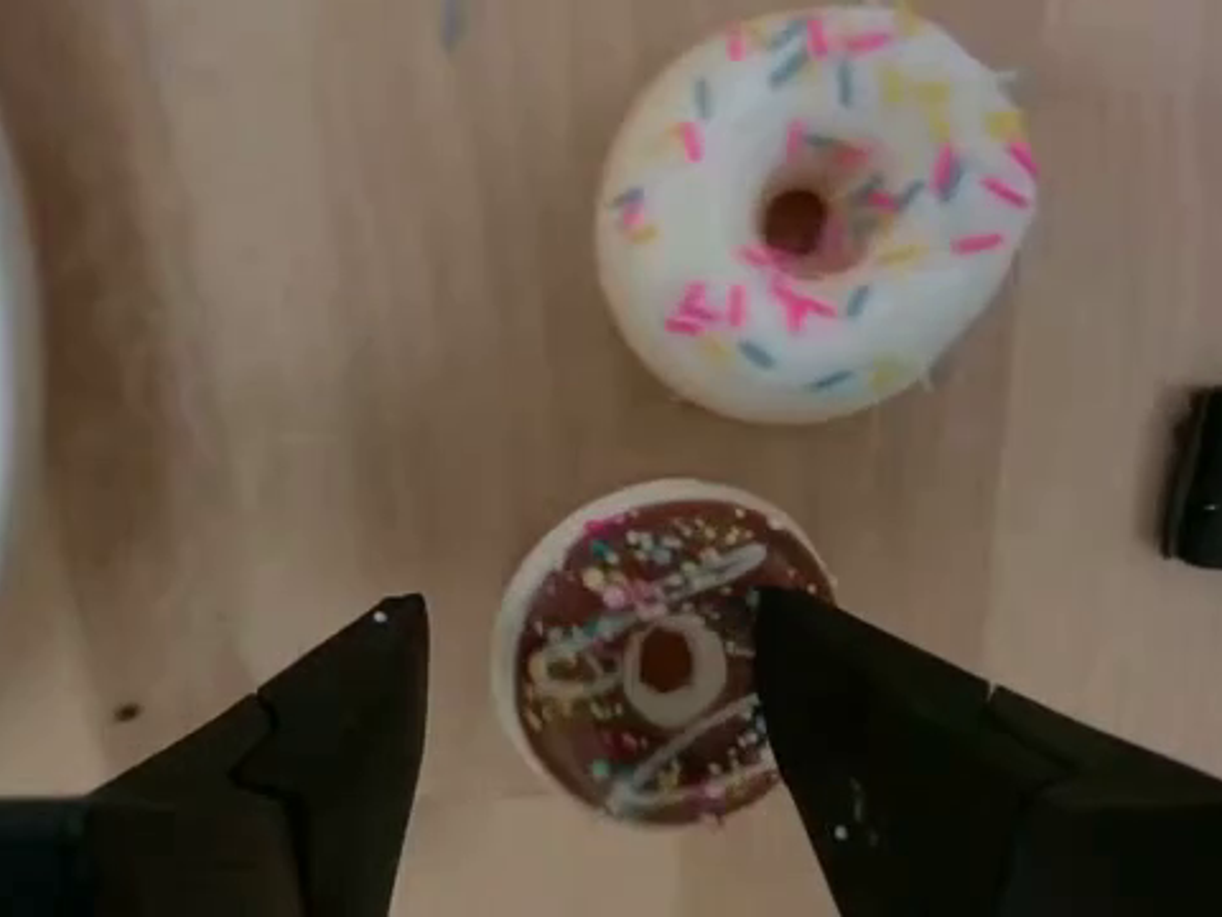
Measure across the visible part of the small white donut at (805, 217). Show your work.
Physical span ≈ 4.7 cm
Edges: (660, 78), (956, 336)
Span in the image = √((956 − 660)² + (336 − 78)²) = 393 px
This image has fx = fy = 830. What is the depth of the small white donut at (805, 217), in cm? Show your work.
Depth = focal length × physical span ÷ span in the image = 830 × 4.7 ÷ 393 = 9.9 cm
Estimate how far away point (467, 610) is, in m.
0.126
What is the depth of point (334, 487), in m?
0.122
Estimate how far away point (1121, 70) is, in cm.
10.2
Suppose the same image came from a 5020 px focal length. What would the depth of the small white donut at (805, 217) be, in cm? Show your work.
Depth = focal length × physical span ÷ span in the image = 5020 × 4.7 ÷ 393 = 60.0 cm
